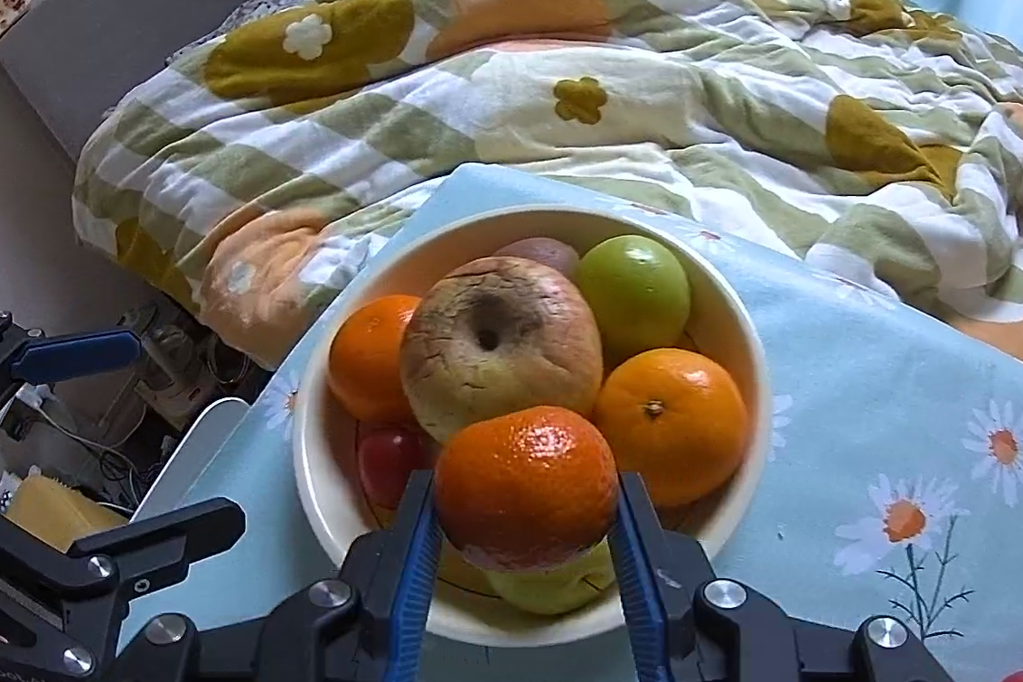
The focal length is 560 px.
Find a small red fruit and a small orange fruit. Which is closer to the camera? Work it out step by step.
Small red fruit: at (391, 452), depth ~ 21.7 cm
Small orange fruit: at (672, 419), depth ~ 17.8 cm
Compare the depths: 17.8 < 21.7
Answer: small orange fruit
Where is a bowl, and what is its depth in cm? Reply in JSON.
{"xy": [466, 611], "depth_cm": 18.4}
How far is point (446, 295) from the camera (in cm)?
18.7
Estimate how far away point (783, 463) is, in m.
0.216
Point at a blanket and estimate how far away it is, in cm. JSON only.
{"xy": [747, 88], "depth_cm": 57.1}
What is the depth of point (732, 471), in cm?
18.3
